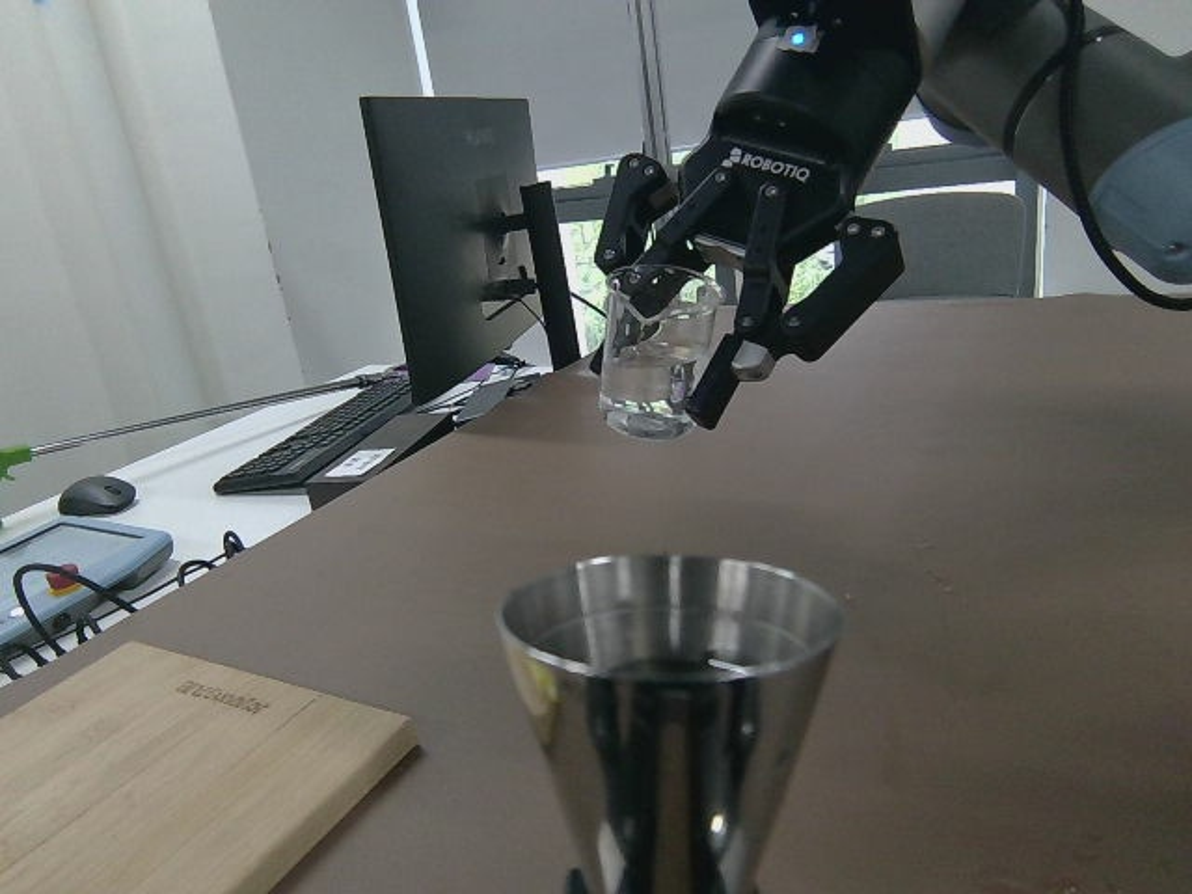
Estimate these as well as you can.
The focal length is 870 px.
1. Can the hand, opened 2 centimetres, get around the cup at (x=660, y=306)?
No
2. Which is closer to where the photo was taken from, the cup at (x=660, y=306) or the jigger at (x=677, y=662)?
The jigger
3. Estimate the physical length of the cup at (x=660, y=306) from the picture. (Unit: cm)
Around 7.1 centimetres
